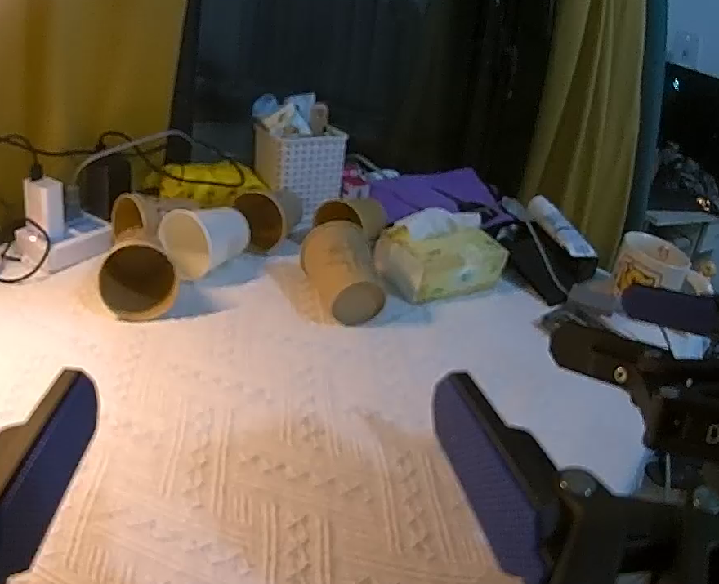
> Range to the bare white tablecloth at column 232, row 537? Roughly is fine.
0.25 m
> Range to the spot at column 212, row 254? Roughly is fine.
0.46 m
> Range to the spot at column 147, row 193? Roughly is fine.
0.56 m
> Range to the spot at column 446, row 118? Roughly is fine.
1.21 m
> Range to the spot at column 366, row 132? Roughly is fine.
1.04 m
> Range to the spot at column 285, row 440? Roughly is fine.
0.32 m
